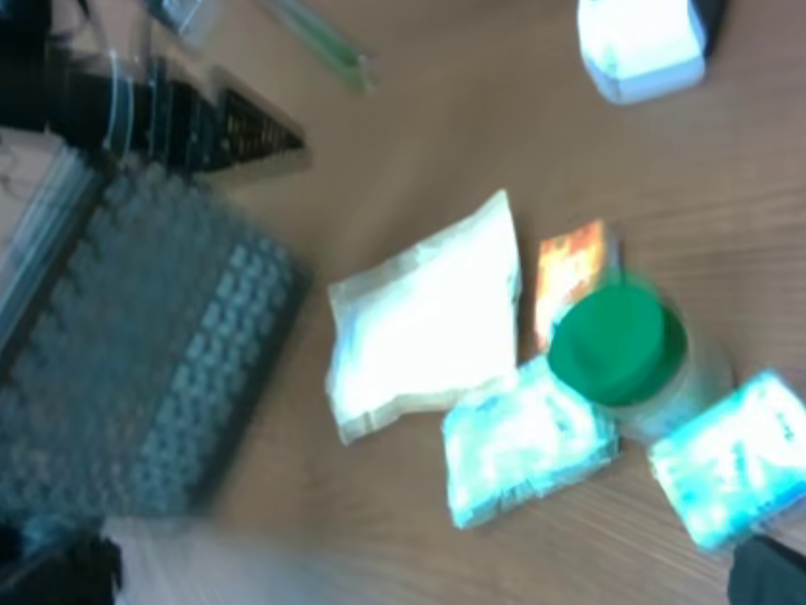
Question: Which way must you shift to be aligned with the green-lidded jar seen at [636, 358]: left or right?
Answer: right

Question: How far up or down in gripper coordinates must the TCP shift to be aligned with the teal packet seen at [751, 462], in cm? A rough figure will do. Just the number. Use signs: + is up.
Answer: -10

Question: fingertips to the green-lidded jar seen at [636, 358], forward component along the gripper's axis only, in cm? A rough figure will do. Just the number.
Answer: 18

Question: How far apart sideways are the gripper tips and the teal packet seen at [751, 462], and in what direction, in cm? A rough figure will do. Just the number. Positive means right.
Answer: 14

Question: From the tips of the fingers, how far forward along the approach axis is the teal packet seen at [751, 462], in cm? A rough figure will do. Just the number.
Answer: 17

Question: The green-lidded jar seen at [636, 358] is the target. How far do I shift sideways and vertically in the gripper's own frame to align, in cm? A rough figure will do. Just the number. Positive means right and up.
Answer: [9, -6]

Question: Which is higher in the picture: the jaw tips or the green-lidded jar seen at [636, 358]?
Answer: the green-lidded jar seen at [636, 358]

